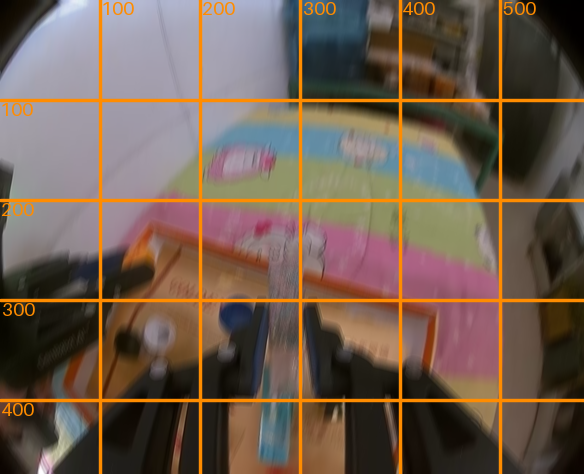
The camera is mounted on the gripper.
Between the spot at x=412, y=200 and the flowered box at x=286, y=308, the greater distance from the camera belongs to the spot at x=412, y=200.
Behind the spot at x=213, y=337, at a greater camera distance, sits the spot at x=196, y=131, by 0.18 m.
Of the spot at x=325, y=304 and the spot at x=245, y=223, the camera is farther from the spot at x=245, y=223.
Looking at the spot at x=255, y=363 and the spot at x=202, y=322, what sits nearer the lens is the spot at x=255, y=363.
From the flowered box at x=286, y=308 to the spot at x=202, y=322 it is 0.11 m.
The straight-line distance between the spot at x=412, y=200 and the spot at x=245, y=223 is 0.21 m.
